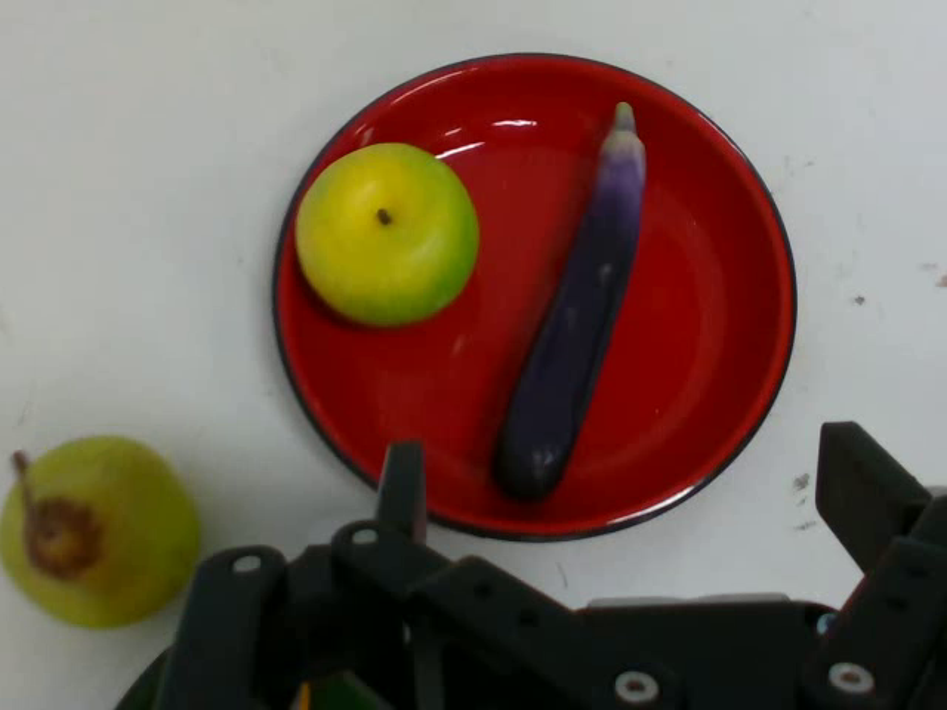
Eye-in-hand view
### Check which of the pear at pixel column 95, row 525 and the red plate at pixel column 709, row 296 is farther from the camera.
The red plate lies farther out.

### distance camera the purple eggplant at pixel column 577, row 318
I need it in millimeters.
The purple eggplant at pixel column 577, row 318 sits about 400 millimeters away.

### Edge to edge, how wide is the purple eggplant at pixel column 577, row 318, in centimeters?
Something like 3.0 centimeters.

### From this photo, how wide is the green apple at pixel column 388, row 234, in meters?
Maybe 0.082 meters.

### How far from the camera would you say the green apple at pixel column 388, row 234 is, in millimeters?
Roughly 387 millimeters from the viewpoint.

